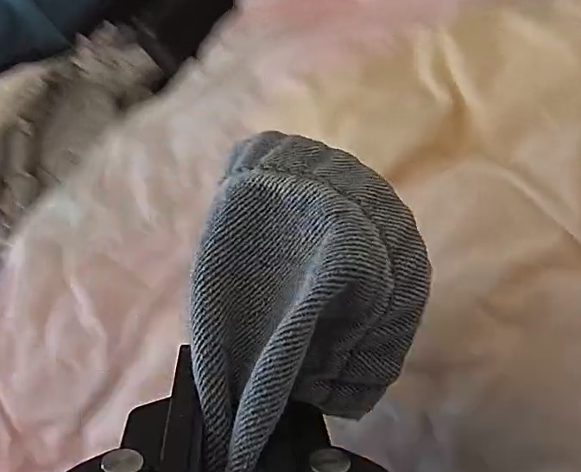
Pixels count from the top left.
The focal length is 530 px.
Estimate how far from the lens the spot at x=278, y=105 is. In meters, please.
0.380
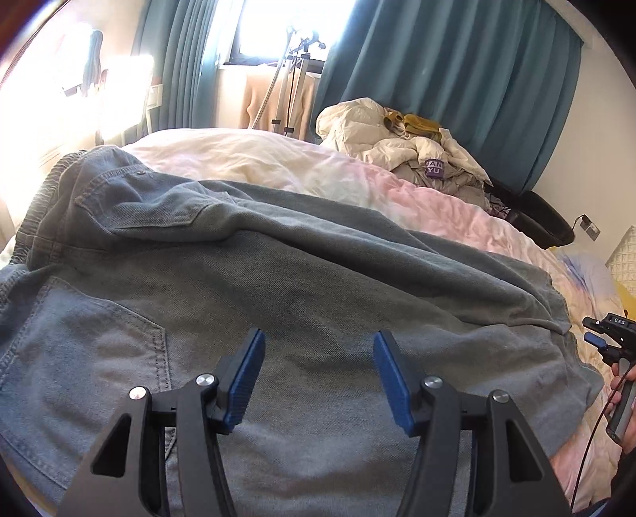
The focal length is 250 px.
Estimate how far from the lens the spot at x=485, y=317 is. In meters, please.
0.255
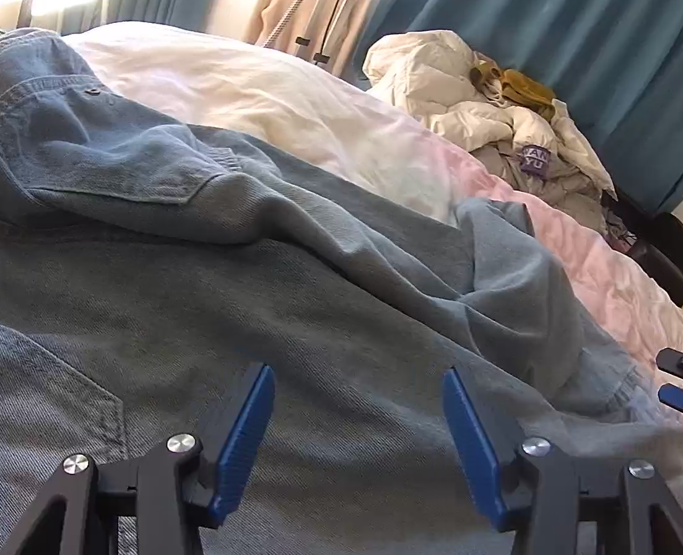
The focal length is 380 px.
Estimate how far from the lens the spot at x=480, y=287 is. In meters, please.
0.274
